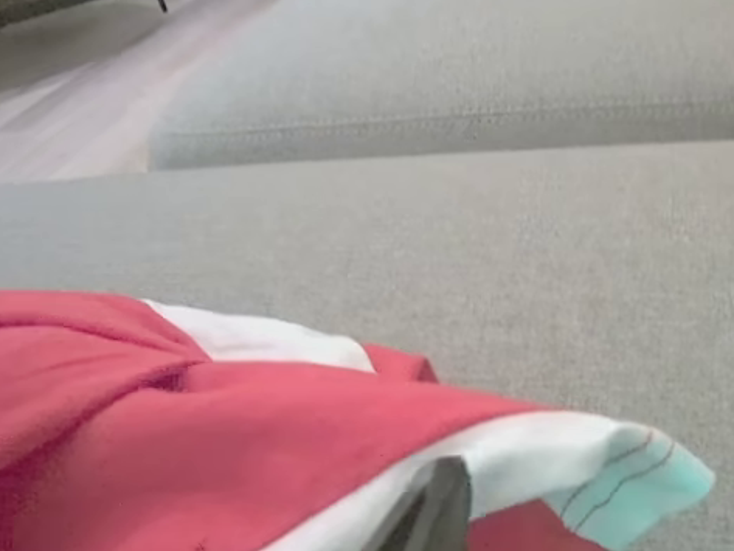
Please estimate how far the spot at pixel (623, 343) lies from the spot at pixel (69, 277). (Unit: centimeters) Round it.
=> Approximately 25 centimeters.
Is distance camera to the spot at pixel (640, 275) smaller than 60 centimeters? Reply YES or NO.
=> YES.
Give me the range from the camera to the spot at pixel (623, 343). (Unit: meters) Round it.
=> Approximately 0.25 meters.
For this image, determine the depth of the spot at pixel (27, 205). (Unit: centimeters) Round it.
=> Approximately 50 centimeters.
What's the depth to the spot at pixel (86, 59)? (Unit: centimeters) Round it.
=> Approximately 235 centimeters.
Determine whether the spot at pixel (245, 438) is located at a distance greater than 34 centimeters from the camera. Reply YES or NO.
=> NO.
